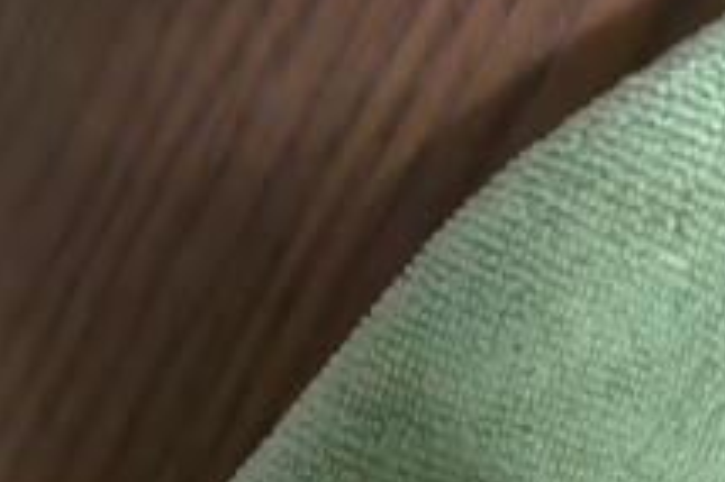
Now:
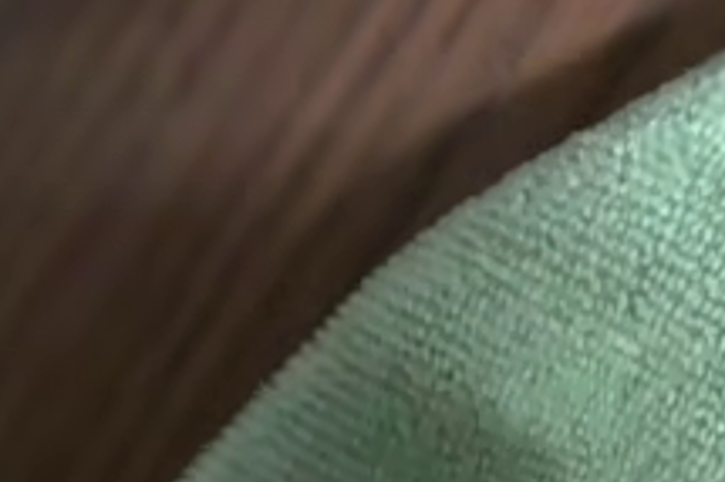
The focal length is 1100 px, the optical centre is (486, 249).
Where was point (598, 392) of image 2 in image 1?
[653, 305]
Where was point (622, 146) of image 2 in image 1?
[665, 85]
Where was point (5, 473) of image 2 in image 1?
[147, 405]
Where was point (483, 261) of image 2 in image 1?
[547, 195]
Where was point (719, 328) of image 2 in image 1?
out of view
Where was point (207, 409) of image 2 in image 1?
[316, 341]
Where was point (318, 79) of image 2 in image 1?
[397, 43]
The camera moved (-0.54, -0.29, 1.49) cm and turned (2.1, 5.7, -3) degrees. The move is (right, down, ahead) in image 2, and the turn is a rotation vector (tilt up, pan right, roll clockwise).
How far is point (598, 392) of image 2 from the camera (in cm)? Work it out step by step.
In image 1: (653, 305)
Lens distortion: small
Without the rotation = (653, 305) rotated by (-2.1, -5.7, 3) degrees = (539, 351)
Parallax in x = 539 − 598 = -59 px
Pixels from centre = 539 − 486 = 53 px
Depth = (focal length × move right − pixels from centre × move ahead) / parallax = (1100 × (-0.54) − 53 × 1.49) / (-59) = (-594 − 78.97) / (-59) = -672.97 / (-59) = 11.4 cm
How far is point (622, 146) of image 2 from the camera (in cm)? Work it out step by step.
In image 1: (665, 85)
Lens distortion: small
Without the rotation = (665, 85) rotated by (-2.1, -5.7, 3) degrees = (561, 134)
Parallax in x = 561 − 622 = -61 px
Pixels from centre = 561 − 486 = 75 px
Depth = (focal length × move right − pixels from centre × move ahead) / parallax = (1100 × (-0.54) − 75 × 1.49) / (-61) = (-594 − 111.75) / (-61) = -705.75 / (-61) = 11.6 cm
